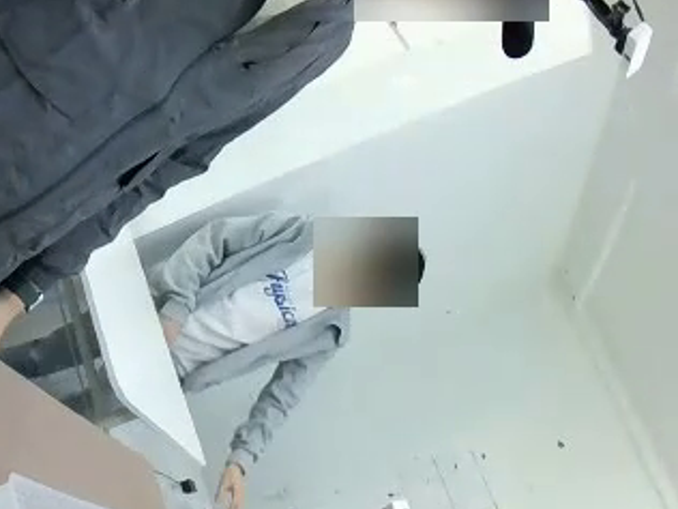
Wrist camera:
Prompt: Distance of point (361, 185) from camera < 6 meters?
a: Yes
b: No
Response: a

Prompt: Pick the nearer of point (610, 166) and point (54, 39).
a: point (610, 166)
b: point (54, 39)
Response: b

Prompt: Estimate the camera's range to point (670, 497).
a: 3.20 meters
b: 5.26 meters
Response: a

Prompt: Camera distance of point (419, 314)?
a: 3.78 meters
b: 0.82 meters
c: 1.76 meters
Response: a

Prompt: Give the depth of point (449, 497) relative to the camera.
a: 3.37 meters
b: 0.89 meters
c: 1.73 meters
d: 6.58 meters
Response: a

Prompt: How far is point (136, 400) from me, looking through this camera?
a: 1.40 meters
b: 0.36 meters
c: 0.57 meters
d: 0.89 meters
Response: a

